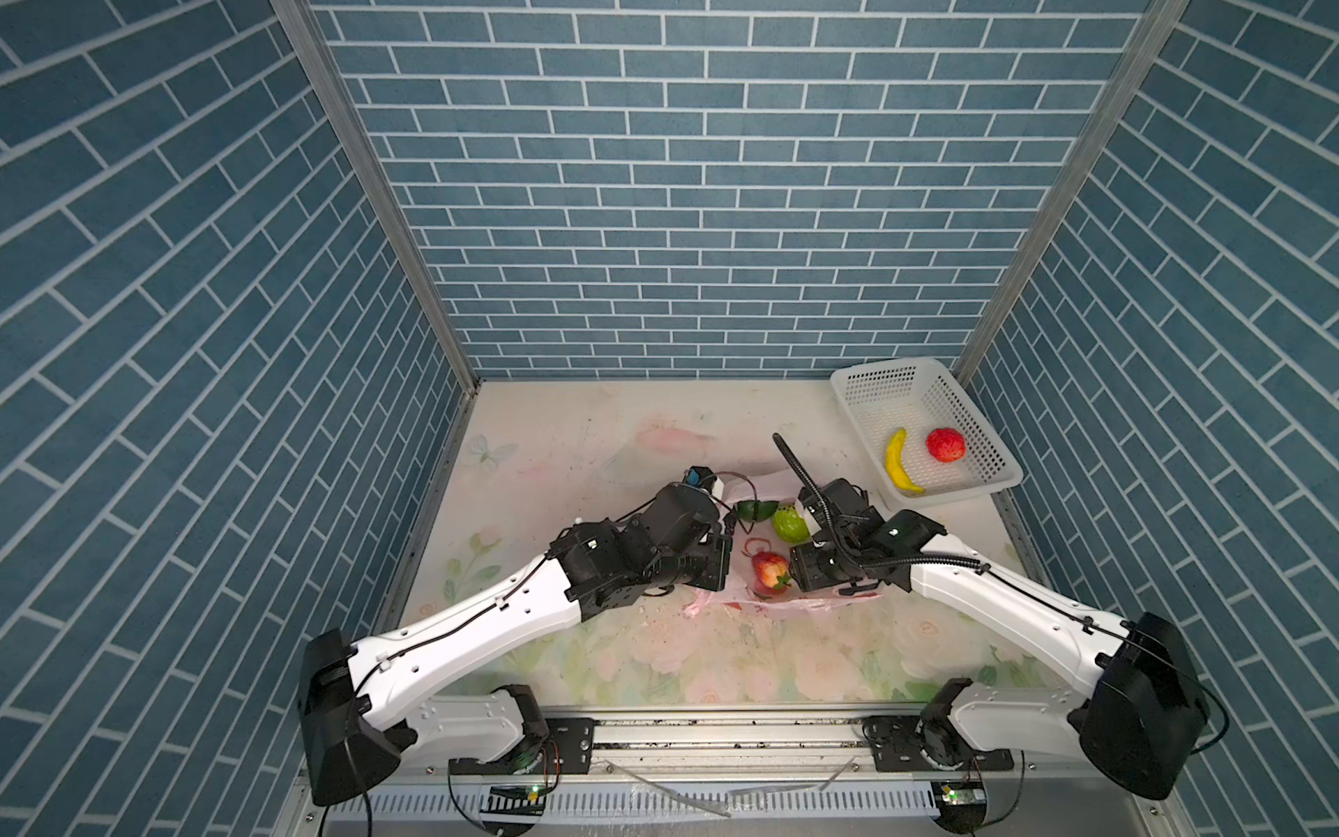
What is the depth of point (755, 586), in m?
0.913
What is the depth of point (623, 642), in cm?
85.4
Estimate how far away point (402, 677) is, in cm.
40.8
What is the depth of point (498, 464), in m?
1.086
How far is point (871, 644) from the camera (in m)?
0.854
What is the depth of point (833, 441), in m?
1.121
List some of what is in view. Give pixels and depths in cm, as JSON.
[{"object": "aluminium base rail", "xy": [736, 744], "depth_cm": 76.5}]
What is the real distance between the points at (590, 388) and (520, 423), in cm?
18.0
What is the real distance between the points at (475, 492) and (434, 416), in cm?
21.2
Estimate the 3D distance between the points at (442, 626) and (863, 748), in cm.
64.7
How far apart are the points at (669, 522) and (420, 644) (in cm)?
23.6
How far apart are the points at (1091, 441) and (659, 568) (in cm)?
78.2
